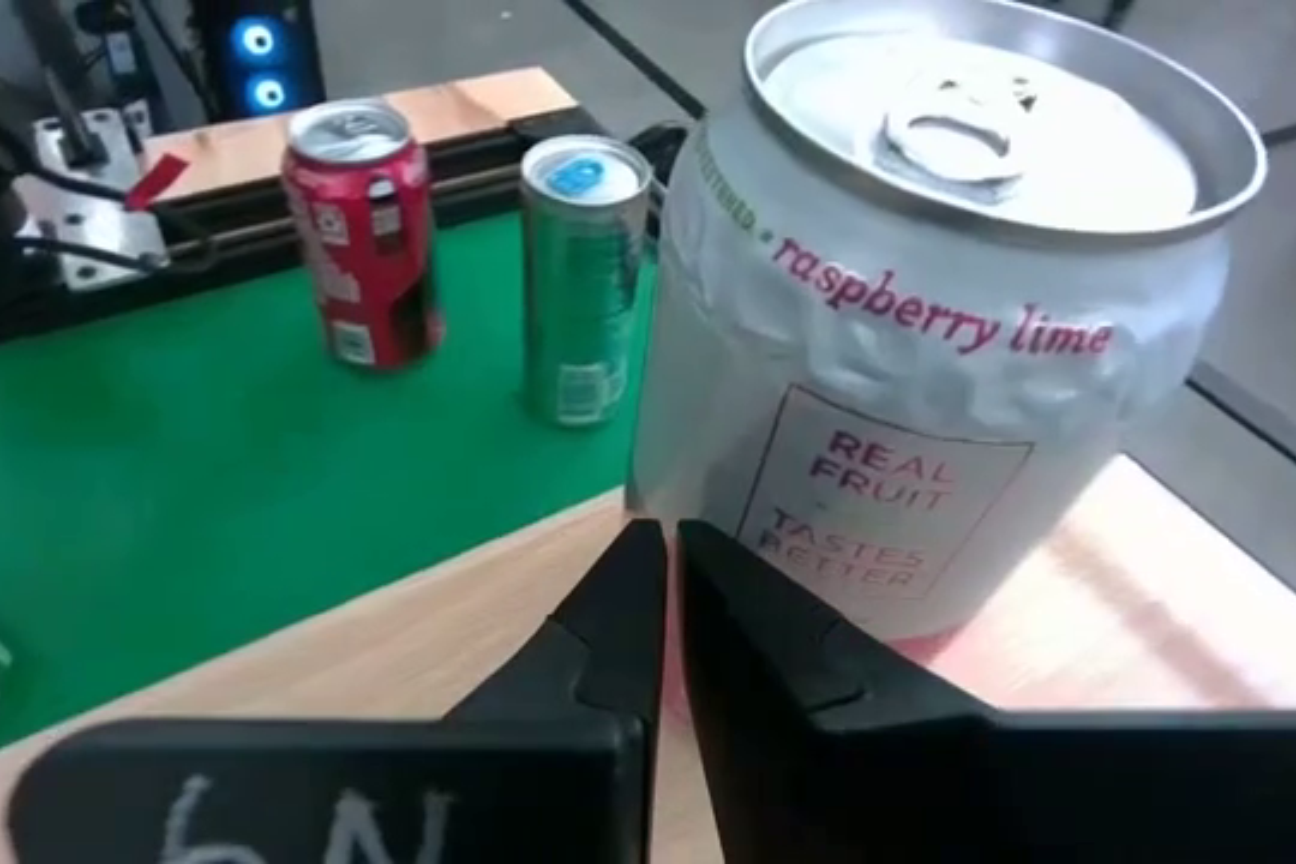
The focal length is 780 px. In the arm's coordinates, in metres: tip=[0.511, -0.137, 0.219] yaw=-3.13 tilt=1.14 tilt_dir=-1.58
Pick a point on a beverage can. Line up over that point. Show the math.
Beverage can: at (939, 325)
Spot straight below the gripper: below the image
Gap right in the image ≈ 0.026 m
Gap up in the image ≈ 0.007 m
Image right, in the arm's axes = (cos(yaw), sin(yaw)) = (cos(-3.13), sin(-3.13)) = (-1.000, -0.012)
Image up, in the arm's axes = (-sin(yaw), cos(yaw)) = (0.012, -1.000)
Move = gap right × image right + gap up × image up = 0.026 × (-1.000, -0.012) + 0.007 × (0.012, -1.000) = (-0.026, -0.007) m
Goal = tip + move = (0.511, -0.137) + (-0.026, -0.007) = (0.485, -0.144) m
Distance to move = √((-0.026)² + (-0.007)²) = 0.027 m
Lined up before moving (within 0.02 m)? 0.027 ≥ 0.02, so no
